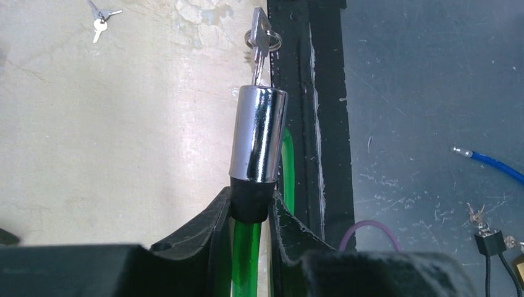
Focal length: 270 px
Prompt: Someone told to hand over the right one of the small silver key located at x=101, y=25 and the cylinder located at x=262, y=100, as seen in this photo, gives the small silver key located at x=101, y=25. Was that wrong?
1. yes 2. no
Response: 1

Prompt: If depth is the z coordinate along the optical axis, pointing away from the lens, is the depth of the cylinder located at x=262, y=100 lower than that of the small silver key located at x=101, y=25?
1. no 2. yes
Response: 2

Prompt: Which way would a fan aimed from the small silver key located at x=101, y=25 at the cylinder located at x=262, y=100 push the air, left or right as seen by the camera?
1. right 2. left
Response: 1

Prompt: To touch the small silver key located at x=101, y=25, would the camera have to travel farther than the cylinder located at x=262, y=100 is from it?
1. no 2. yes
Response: 2

